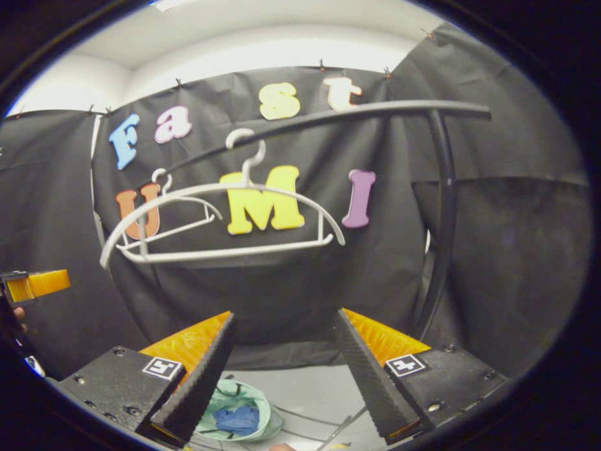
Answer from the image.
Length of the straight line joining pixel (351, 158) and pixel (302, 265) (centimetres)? 60.8 cm.
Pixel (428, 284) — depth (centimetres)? 83.0 cm.
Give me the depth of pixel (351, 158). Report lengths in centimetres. 89.0 cm.
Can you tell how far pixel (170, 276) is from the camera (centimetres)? 83.2 cm.
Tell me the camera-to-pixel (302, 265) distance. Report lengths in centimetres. 96.0 cm.
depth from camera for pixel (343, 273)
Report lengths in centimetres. 98.2 cm.
